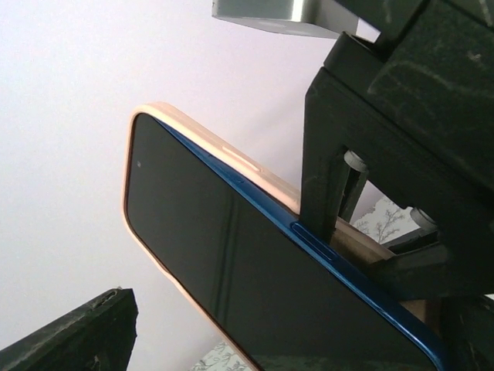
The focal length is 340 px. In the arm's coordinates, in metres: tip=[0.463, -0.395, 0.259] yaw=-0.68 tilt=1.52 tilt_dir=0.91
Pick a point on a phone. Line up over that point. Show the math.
Phone: pixel (260, 263)
Going straight down, the gripper lands at: (327, 356)
Offset right in the image ≈ -0.010 m
Offset up in the image ≈ 0.022 m
Image right, in the arm's axes = (cos(yaw), sin(yaw)) = (cos(-0.68), sin(-0.68)) = (0.778, -0.629)
Image up, in the arm's axes = (-sin(yaw), cos(yaw)) = (0.629, 0.778)
Move = offset right × image right + offset up × image up = -0.010 × (0.778, -0.629) + 0.022 × (0.629, 0.778) = (0.006, 0.023) m
Goal = tip + move = (0.463, -0.395) + (0.006, 0.023) = (0.469, -0.372) m
Distance to move = √(0.006² + 0.023²) = 0.024 m
Lined up before the move (within 0.02 m)? 0.024 ≥ 0.02, so no
